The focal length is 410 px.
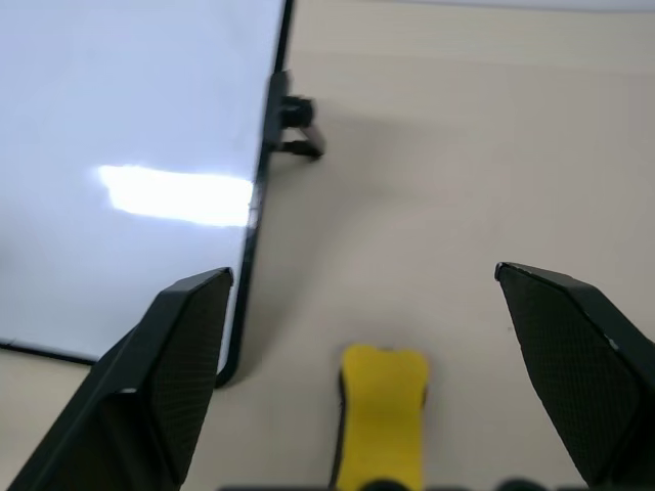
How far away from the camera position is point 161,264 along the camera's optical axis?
187 millimetres

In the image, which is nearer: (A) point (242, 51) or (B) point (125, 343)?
(B) point (125, 343)

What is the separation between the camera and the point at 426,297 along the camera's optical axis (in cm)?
21.5

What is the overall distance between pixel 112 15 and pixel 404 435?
0.24 metres

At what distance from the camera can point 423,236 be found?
225 millimetres

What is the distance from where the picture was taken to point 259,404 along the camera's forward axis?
0.604ft

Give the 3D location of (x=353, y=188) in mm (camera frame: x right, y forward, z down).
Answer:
(18, 233, -32)

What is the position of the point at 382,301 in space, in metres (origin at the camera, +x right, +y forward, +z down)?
(0.032, 0.214, 0.030)

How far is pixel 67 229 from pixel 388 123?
0.611ft

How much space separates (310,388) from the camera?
0.617ft

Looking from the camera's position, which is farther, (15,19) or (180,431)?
(15,19)

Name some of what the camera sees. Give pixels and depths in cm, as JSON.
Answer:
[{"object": "yellow eraser", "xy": [382, 409], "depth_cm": 16.8}]

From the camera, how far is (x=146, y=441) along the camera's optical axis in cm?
6.4

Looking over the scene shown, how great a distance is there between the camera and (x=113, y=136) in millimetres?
194

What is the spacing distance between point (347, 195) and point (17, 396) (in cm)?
19.0

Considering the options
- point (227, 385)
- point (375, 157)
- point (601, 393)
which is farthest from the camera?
point (375, 157)

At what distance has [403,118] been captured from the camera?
252mm

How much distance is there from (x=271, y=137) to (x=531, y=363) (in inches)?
5.46
